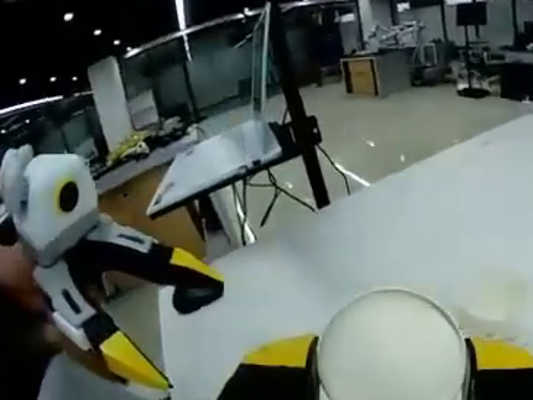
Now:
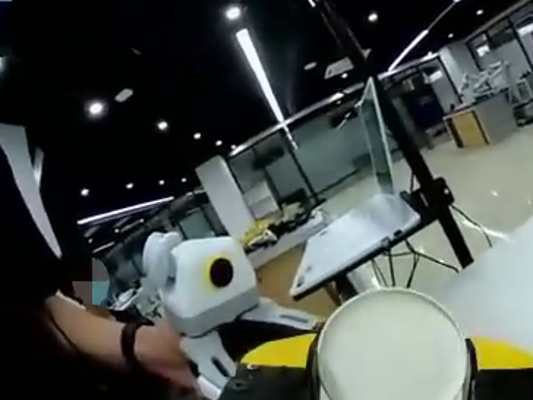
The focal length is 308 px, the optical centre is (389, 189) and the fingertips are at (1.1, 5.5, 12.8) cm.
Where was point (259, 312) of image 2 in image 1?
[99, 232]
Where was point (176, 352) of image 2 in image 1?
[30, 281]
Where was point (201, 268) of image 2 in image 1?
[51, 192]
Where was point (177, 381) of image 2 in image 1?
[33, 306]
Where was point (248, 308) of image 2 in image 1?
[89, 228]
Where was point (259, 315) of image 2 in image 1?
[99, 235]
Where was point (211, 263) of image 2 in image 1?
[61, 186]
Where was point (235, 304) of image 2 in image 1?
[79, 226]
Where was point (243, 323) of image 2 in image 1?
[86, 244]
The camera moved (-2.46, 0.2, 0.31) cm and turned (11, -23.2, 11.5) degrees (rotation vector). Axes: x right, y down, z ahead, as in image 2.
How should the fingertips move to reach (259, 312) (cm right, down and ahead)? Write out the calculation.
Same point in image 1: (99, 232)
Lens distortion: too large to triangulate
Depth ≈ 22.8 cm
Right of the camera ≈ -10.9 cm
Down from the camera ≈ 10.4 cm
Offset = (right, down, depth) − fingertips = (-10.9, 10.4, 22.8) − (1.1, 5.5, 12.8) = (-12.0, 4.9, 10.0) cm
Would closing now pinch that exact spot? no
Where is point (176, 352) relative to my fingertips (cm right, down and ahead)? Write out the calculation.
Same point in image 1: (30, 281)
Lens distortion: too large to triangulate
Depth ≈ 19.5 cm
Right of the camera ≈ -18.8 cm
Down from the camera ≈ 14.4 cm
Offset = (right, down, depth) − fingertips = (-18.8, 14.4, 19.5) − (1.1, 5.5, 12.8) = (-19.9, 8.9, 6.7) cm
Would closing now pinch that exact spot? no
